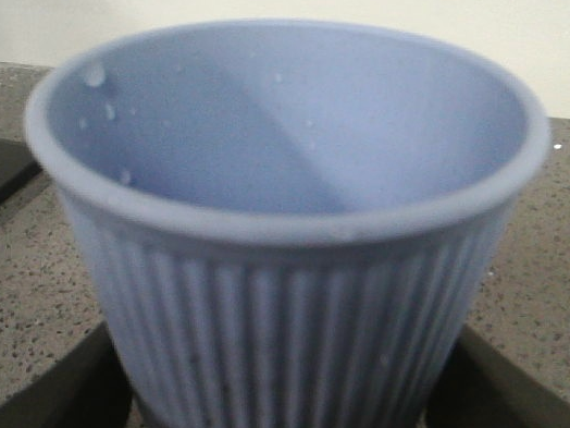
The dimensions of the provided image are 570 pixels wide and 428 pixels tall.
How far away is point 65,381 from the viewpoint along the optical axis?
8.7 centimetres

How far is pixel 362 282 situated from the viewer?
61 millimetres

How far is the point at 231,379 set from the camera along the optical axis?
0.072 m

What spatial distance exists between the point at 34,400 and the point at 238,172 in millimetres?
66

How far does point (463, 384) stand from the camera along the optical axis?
9.4 centimetres

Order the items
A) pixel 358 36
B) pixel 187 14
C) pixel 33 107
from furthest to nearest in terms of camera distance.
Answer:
1. pixel 187 14
2. pixel 358 36
3. pixel 33 107

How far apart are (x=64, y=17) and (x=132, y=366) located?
1.101ft

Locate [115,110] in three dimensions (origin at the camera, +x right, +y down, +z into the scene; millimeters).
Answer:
(-34, -21, 107)

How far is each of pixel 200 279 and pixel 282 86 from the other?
69mm

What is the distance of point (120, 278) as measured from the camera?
0.226 feet

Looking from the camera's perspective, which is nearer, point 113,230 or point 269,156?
point 113,230

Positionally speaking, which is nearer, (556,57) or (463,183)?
(463,183)

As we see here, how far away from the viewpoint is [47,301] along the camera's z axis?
0.671 ft

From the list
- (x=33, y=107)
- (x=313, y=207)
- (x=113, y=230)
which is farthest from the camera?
(x=313, y=207)

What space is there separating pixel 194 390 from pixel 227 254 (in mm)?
28

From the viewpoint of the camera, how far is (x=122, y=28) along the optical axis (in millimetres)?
347

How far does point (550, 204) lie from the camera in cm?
24.0

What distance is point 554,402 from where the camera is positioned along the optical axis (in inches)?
3.23

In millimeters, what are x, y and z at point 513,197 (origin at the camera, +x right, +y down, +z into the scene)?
(29, -2, 70)

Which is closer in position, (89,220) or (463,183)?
(89,220)

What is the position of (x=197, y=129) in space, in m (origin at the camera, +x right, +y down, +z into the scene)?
(-0.020, -0.019, 0.120)

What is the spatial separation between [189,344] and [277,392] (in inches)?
0.54
